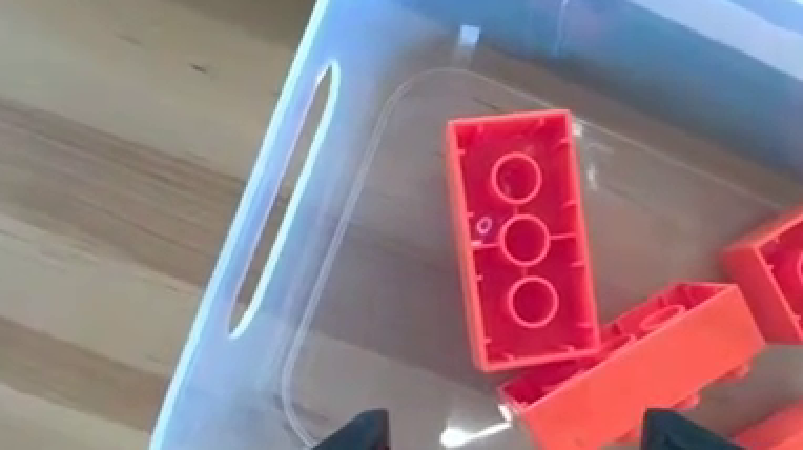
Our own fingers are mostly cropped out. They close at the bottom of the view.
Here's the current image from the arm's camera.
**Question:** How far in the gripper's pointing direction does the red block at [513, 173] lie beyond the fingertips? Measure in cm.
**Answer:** 8.3

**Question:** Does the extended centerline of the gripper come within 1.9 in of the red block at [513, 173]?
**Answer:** yes

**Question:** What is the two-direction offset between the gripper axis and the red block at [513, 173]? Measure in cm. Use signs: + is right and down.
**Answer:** (0.4, -3.0)

